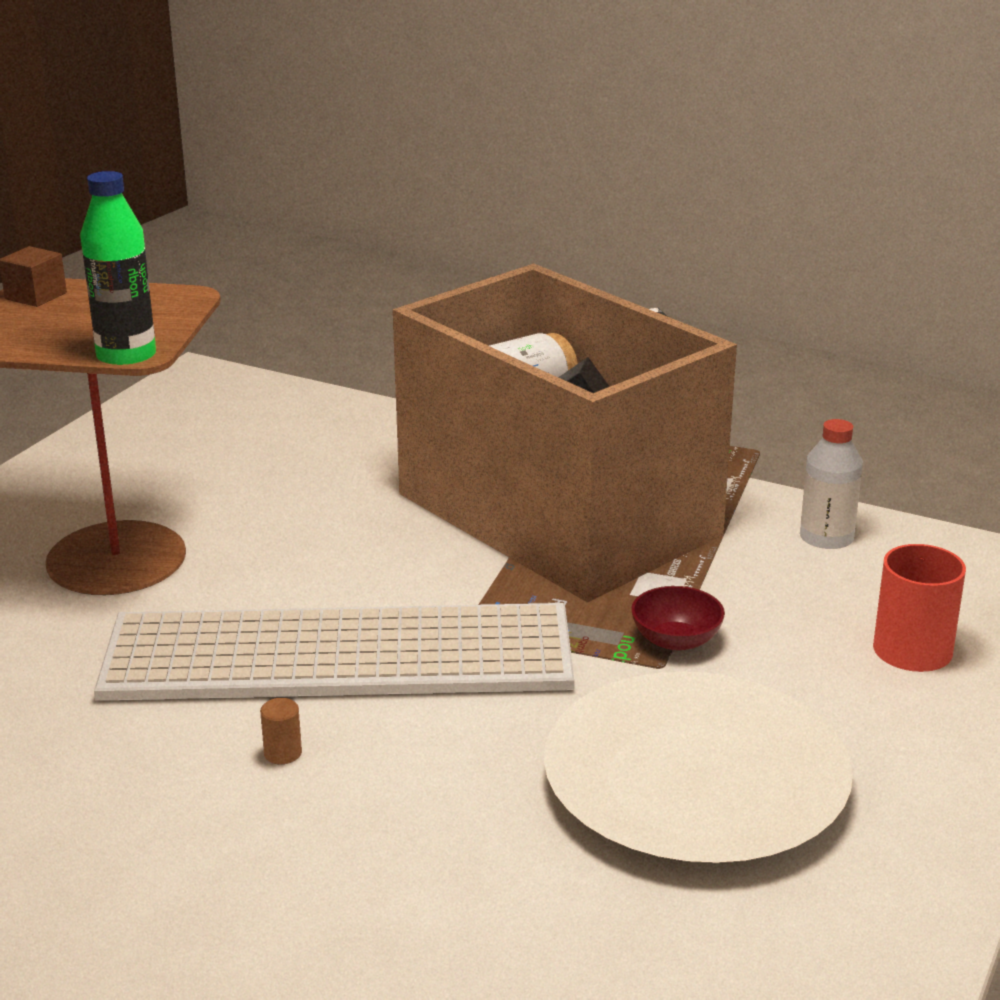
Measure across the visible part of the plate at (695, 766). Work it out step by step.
Real size: about 25.4 cm
Edge pixels: (545, 751), (851, 782)
Apparent size = sqrt((851 - 545)^2 + (782 - 751)^2) = 308 px
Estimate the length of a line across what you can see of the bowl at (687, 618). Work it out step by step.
Real size: about 8.5 cm
Edge pixels: (633, 618), (723, 618)
Apparent size = 723 - 633 = 90 px
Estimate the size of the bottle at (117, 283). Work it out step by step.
Real size: about 17.1 cm
Edge pixels: (103, 172), (128, 363)
Apparent size = sqrt((128 - 103)^2 + (363 - 172)^2) = 193 px
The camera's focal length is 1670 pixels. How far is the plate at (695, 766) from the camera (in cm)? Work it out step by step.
Depth = focal length * real size / apparent size = 1670 * 25.4 / 308 = 137.7 cm
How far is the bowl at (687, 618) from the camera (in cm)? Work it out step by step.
Depth = focal length * real size / apparent size = 1670 * 8.5 / 90 = 157.7 cm
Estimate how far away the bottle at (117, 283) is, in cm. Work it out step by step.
Depth = focal length * real size / apparent size = 1670 * 17.1 / 193 = 148.0 cm
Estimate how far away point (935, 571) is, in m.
1.576
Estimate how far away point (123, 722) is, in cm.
148.8
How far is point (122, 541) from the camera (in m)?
1.751
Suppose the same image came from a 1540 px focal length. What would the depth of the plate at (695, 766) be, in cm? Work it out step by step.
Depth = focal length * real size / apparent size = 1540 * 25.4 / 308 = 127.0 cm
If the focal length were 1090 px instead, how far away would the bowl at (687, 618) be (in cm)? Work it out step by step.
Depth = focal length * real size / apparent size = 1090 * 8.5 / 90 = 102.9 cm
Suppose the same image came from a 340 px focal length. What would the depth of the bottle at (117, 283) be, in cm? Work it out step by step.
Depth = focal length * real size / apparent size = 340 * 17.1 / 193 = 30.1 cm
